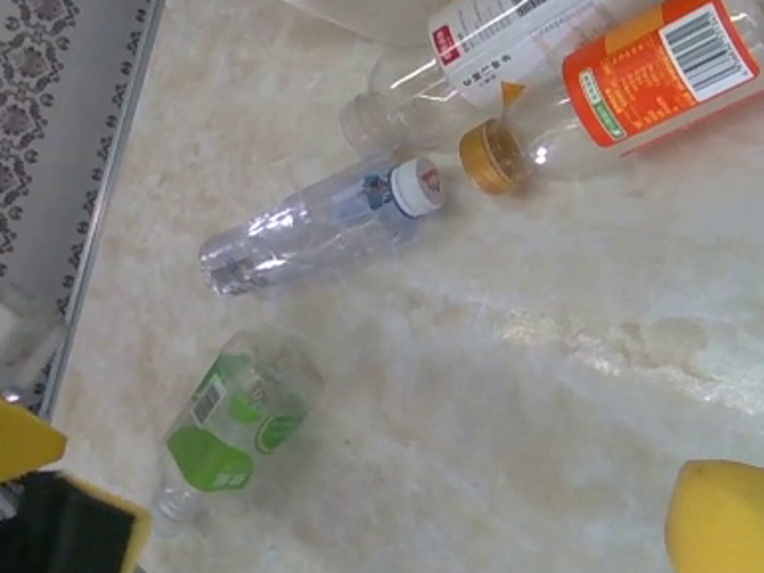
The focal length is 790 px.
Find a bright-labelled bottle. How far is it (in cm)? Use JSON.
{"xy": [699, 52], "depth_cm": 33.4}
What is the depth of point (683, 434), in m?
0.361
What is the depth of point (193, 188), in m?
0.659
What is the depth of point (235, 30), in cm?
66.4
